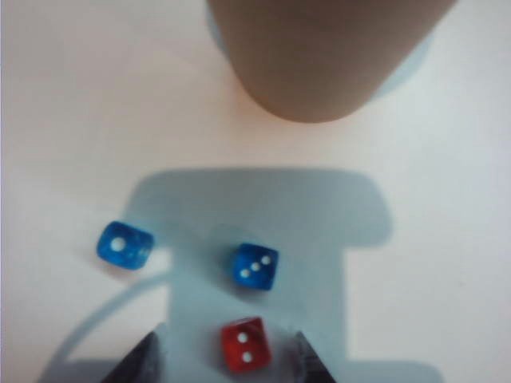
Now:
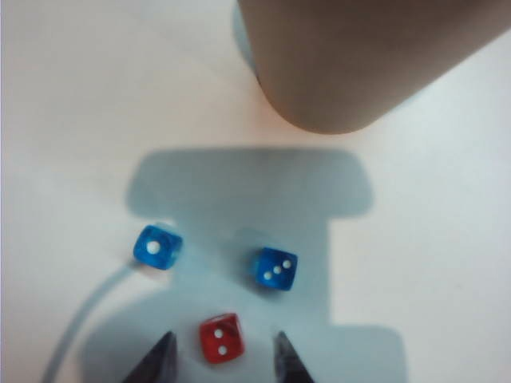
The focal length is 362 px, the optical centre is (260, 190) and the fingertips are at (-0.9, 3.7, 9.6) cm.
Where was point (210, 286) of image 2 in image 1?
[183, 286]
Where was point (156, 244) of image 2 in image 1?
[121, 241]
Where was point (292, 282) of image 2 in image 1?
[273, 280]
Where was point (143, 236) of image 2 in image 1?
[107, 233]
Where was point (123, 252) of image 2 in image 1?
[86, 251]
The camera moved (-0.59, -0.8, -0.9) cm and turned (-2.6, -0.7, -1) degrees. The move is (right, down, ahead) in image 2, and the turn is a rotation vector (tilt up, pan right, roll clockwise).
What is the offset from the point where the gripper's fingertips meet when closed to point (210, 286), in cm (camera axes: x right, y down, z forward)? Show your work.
Match in image 1: (183, 286)
Lens distortion: small
Corrected for the turn = (183, 286) rotated by (2.6, 0.7, 1) degrees = (187, 267)
Shift in x = 187 - 210 = -23 px
Pixels from centre = 187 - 260 = -73 px
Depth = (focal length · move right - pixels from centre · move ahead) / shift = (362 · (-0.59) - (-73) · (-0.9)) / (-23) = (-213.58 - 65.7) / (-23) = -279.28 / (-23) = 12.1 cm
Right of the camera = (x - centre x) · depth / focal length = (210 - 260) · 12.1 / 362 = -1.7 cm
Down from the camera = (y - centre y) · depth / focal length = (286 - 190) · 12.1 / 362 = 3.2 cm
Offset = (right, down, depth) - fingertips = (-1.7, 3.2, 12.1) - (-0.9, 3.7, 9.6) = (-0.8, -0.5, 2.5) cm
Would closing now pinch that exact spot? no
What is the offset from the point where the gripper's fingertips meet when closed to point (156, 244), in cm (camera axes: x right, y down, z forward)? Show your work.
Match in image 1: (121, 241)
Lens distortion: small
Corrected for the turn = (121, 241) rotated by (2.6, 0.7, 1) degrees = (126, 222)
Shift in x = 126 - 156 = -30 px
Pixels from centre = 126 - 260 = -134 px
Depth = (focal length · move right - pixels from centre · move ahead) / shift = (362 · (-0.59) - (-134) · (-0.9)) / (-30) = (-213.58 - 120.6) / (-30) = -334.18 / (-30) = 11.1 cm
Right of the camera = (x - centre x) · depth / focal length = (156 - 260) · 11.1 / 362 = -3.2 cm
Down from the camera = (y - centre y) · depth / focal length = (244 - 190) · 11.1 / 362 = 1.7 cm
Offset = (right, down, depth) - fingertips = (-3.2, 1.7, 11.1) - (-0.9, 3.7, 9.6) = (-2.3, -2.0, 1.5) cm
Would closing now pinch that exact spot? no
